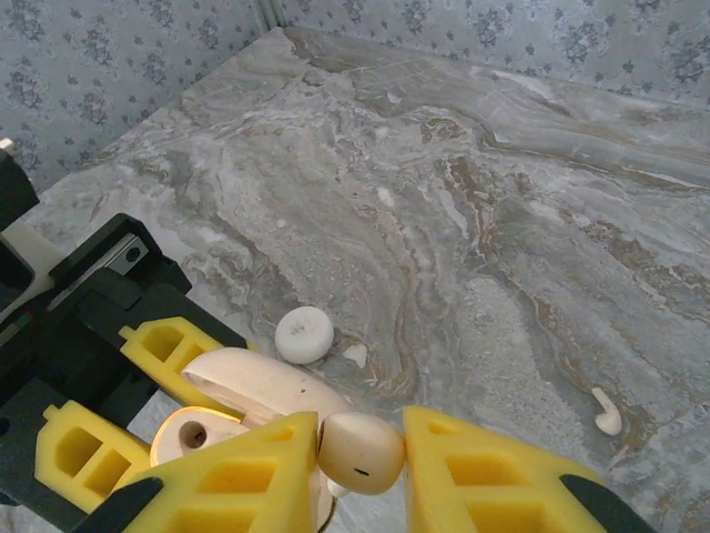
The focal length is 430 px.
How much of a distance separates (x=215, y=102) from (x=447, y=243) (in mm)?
441

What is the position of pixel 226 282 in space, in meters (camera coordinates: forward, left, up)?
(0.427, 0.128, -0.016)

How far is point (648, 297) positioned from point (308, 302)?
10.84 inches

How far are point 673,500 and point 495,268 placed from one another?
0.638 ft

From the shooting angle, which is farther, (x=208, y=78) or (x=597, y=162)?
(x=208, y=78)

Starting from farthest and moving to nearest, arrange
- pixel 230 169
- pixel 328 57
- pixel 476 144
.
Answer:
pixel 328 57, pixel 230 169, pixel 476 144

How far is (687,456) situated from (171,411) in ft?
1.208

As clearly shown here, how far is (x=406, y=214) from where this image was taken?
43.2 cm

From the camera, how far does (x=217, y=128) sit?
1.965 feet

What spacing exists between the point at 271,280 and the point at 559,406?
0.266 meters

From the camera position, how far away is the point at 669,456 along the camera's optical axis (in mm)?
268

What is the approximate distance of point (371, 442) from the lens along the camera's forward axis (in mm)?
88

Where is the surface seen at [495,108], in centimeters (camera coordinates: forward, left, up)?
(50.2, -16.1, 18.3)

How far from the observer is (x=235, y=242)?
45.8cm

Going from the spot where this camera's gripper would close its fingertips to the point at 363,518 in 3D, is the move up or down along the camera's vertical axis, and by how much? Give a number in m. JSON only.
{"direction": "down", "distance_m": 0.129}

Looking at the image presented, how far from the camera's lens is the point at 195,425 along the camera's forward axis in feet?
0.395

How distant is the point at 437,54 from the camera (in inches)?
23.65

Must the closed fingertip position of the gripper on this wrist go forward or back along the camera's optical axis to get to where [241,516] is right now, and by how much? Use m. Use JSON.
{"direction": "back", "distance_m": 0.035}

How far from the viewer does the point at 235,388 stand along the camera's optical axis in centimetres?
11.2

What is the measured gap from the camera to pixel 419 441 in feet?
0.247

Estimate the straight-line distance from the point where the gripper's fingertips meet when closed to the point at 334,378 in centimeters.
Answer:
25.7

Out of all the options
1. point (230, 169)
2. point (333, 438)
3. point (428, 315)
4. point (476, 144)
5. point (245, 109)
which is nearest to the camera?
point (333, 438)

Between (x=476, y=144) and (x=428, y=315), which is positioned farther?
(x=476, y=144)

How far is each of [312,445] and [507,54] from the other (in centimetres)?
59.2

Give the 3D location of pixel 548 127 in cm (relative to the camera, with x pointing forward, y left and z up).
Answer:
(46.6, -20.7, 15.0)

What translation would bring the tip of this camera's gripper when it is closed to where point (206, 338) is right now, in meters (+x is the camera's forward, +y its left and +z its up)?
(0.045, 0.049, 0.012)

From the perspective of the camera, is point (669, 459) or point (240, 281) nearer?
point (669, 459)
